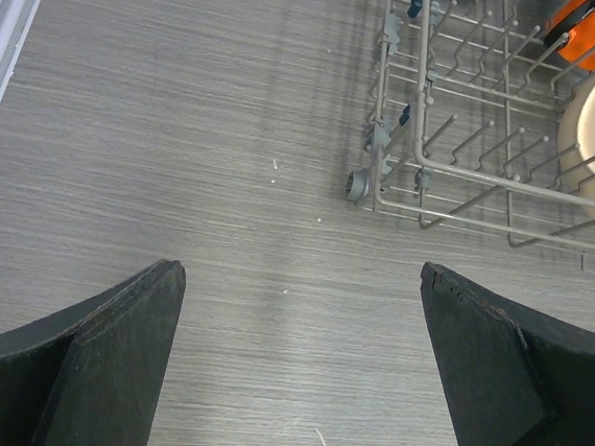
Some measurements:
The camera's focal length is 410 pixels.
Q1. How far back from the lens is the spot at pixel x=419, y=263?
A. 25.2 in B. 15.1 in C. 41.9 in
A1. B

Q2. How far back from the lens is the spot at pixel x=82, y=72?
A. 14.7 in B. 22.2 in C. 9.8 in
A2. A

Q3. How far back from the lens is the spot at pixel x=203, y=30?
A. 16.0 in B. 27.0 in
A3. A

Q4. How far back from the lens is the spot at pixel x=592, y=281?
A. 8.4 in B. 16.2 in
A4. B

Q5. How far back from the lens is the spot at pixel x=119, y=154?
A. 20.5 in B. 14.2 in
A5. B

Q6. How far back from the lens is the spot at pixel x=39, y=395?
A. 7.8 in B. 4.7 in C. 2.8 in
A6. C

